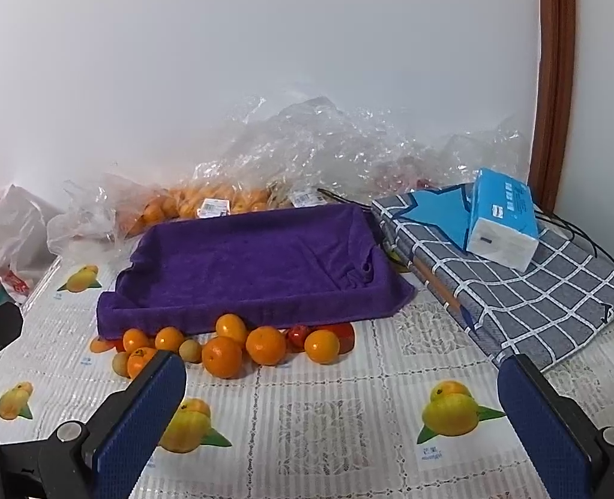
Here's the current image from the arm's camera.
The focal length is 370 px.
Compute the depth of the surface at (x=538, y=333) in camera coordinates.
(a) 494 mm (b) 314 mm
b
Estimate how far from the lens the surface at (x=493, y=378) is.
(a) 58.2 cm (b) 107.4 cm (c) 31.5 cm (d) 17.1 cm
c
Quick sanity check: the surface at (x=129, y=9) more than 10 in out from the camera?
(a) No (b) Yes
b
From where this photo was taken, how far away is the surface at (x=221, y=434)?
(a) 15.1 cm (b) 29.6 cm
b
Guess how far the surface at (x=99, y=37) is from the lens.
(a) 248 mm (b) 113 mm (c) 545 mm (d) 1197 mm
c
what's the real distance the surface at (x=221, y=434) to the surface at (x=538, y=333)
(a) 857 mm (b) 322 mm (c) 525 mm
b
